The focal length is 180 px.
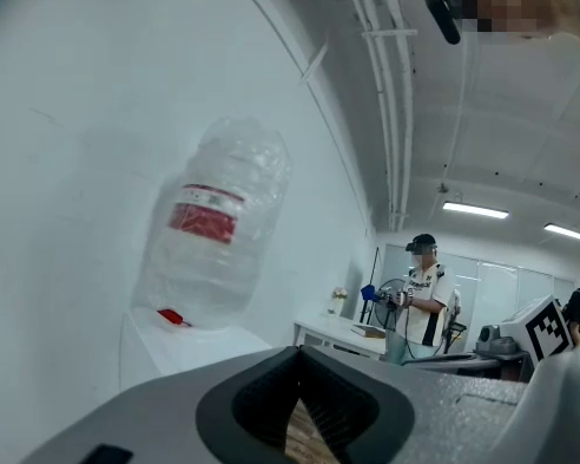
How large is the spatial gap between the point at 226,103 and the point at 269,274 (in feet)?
2.452

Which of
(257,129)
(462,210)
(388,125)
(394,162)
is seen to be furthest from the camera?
(462,210)

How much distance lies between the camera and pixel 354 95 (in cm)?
178.7

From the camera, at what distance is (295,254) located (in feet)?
3.466

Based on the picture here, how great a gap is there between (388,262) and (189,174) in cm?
433.6

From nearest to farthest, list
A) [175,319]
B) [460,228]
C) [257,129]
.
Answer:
[175,319] → [257,129] → [460,228]

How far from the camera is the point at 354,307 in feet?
9.296

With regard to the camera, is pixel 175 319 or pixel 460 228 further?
pixel 460 228

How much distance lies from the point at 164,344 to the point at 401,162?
2798mm

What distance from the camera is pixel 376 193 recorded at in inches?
133.61

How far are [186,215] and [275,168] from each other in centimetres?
21.8

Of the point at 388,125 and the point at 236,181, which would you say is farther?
the point at 388,125

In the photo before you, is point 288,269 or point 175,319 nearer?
point 175,319

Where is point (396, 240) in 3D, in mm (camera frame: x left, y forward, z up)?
(-2569, 3881, -152)

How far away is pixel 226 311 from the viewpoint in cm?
36.5

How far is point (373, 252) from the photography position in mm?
3694

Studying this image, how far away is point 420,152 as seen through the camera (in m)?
2.700

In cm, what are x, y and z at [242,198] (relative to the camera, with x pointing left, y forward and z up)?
(9.8, 36.4, 6.9)

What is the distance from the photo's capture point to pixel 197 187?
1.141ft

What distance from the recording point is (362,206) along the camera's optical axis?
248.8 cm

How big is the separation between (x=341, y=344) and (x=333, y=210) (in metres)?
1.051

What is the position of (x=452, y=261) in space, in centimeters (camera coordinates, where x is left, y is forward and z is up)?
(-364.3, 308.8, -56.3)

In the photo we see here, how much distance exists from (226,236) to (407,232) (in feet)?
14.919
